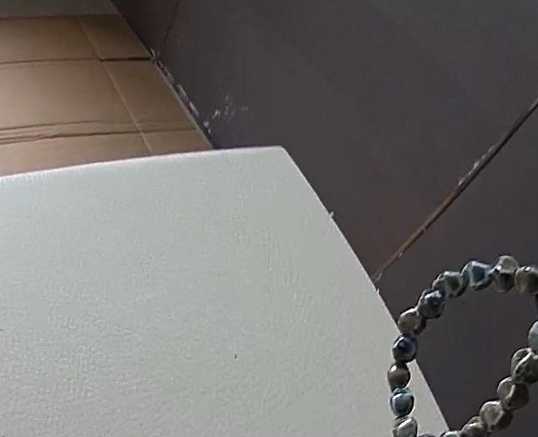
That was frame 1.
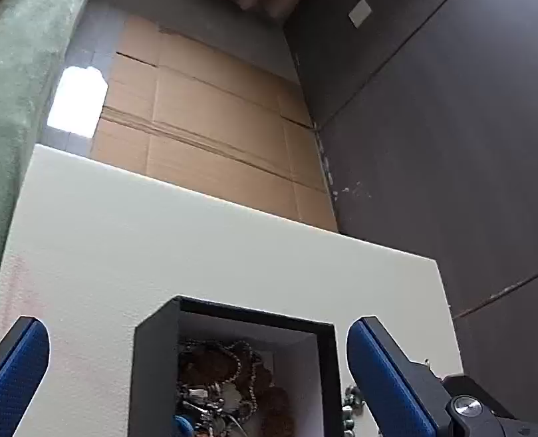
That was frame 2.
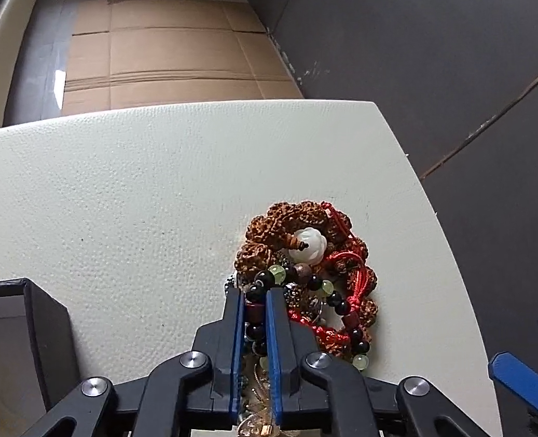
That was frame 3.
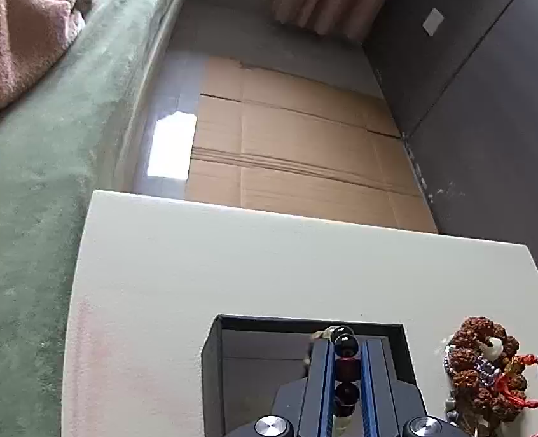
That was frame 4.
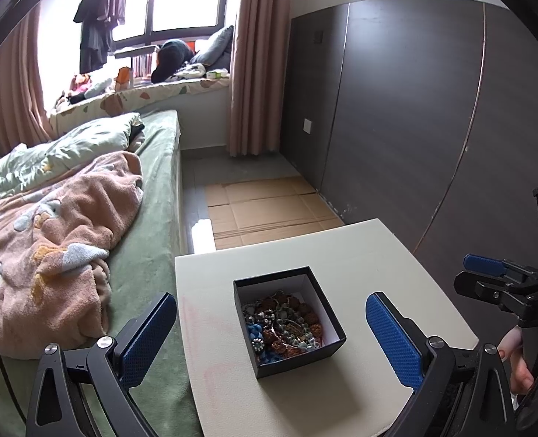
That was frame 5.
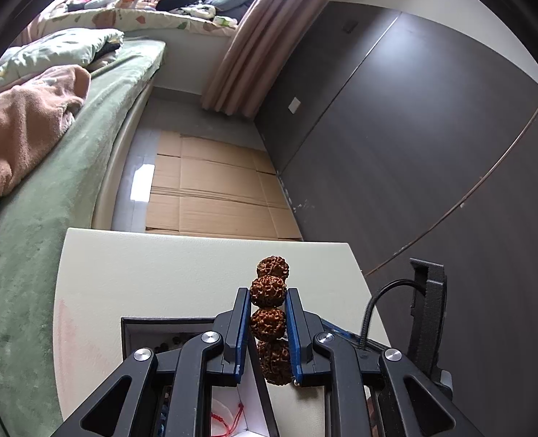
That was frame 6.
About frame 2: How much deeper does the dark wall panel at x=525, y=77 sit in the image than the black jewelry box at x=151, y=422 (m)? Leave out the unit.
0.566
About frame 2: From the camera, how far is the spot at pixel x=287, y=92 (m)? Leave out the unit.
1.406
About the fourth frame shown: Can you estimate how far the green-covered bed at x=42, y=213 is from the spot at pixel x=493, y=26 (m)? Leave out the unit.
1.141
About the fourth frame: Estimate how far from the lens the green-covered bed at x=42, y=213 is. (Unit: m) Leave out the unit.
0.244
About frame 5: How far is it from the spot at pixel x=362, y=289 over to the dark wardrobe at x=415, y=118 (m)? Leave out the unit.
0.687
